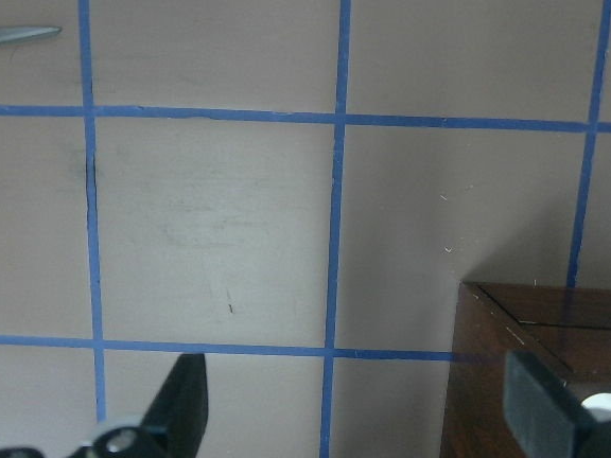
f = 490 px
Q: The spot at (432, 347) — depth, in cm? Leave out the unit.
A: 49.9
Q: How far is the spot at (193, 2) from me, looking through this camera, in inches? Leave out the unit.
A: 18.0
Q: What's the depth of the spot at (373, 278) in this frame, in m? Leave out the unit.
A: 0.490
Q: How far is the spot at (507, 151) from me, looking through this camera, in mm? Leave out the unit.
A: 467
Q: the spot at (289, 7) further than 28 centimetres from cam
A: Yes
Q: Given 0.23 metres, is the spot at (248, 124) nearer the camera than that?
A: No
